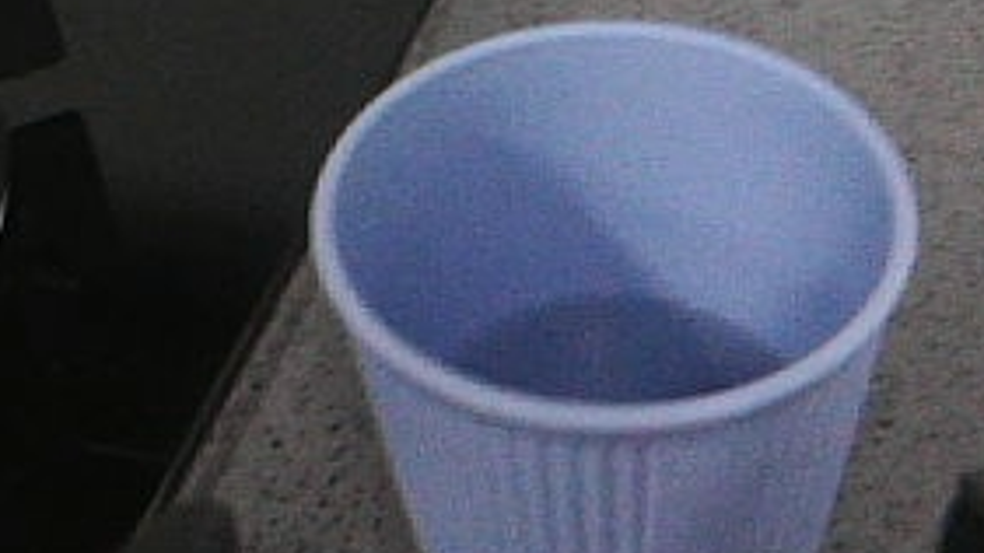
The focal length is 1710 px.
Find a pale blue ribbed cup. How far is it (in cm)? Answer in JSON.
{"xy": [611, 250], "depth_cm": 28.9}
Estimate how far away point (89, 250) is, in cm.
37.2
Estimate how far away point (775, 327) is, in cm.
27.7
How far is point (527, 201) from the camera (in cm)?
28.0
